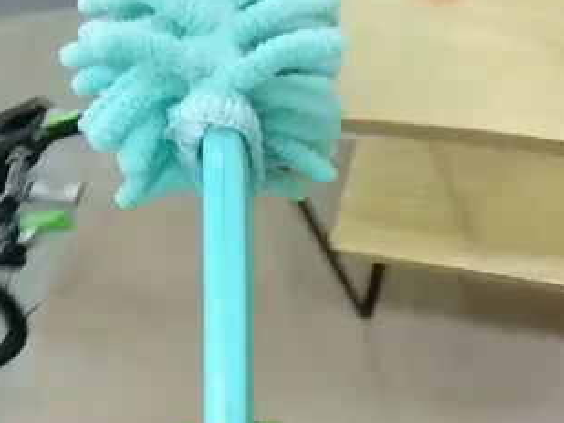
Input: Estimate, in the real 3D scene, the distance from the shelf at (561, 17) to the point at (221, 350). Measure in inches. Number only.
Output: 12.0
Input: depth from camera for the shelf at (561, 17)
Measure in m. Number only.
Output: 0.336
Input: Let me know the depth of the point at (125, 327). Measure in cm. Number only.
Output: 72.7
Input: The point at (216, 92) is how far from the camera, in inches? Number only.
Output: 5.1
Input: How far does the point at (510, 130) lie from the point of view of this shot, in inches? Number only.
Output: 12.3
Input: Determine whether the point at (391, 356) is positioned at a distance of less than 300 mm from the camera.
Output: no
